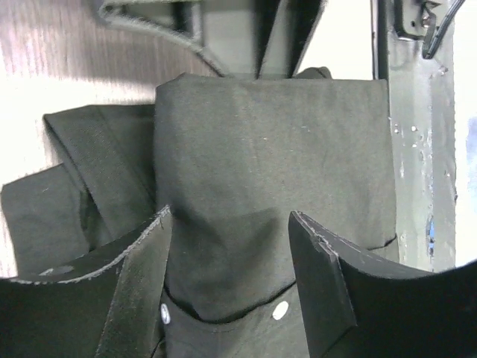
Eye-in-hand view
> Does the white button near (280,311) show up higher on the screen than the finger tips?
no
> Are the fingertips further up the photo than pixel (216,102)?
no
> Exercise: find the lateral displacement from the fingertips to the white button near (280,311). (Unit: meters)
0.028 metres to the right
